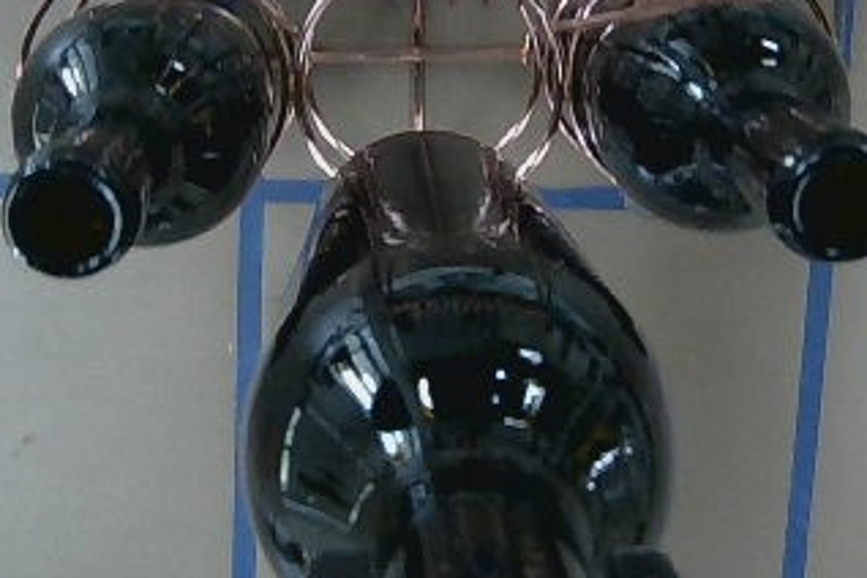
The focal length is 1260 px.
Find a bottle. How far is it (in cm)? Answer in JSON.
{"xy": [151, 102], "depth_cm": 31.1}
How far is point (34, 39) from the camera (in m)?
0.504
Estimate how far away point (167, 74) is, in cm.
32.8
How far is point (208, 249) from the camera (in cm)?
51.9
